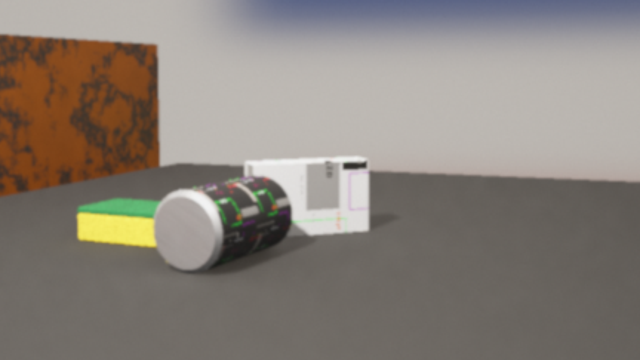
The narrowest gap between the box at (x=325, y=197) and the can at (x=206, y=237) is 26mm.
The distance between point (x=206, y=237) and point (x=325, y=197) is 204mm.
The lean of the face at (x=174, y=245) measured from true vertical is 0 degrees.
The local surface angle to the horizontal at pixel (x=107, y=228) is 90 degrees.
